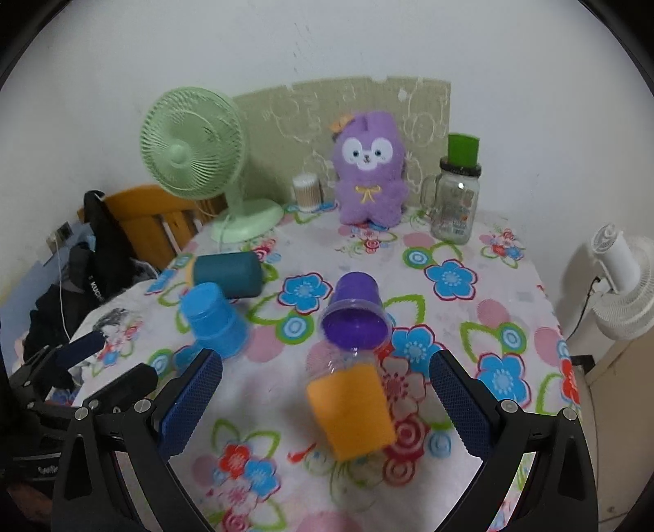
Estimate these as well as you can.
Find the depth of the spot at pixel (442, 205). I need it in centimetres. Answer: I'd say 37.5 cm.
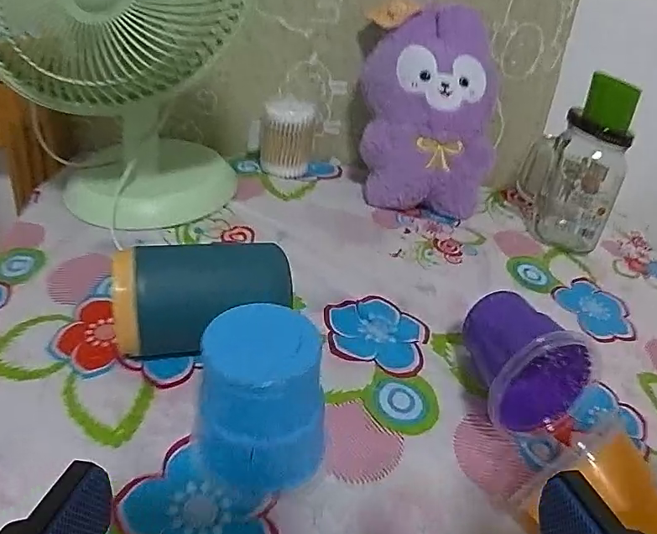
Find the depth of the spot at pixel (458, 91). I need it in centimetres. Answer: I'd say 47.3 cm.
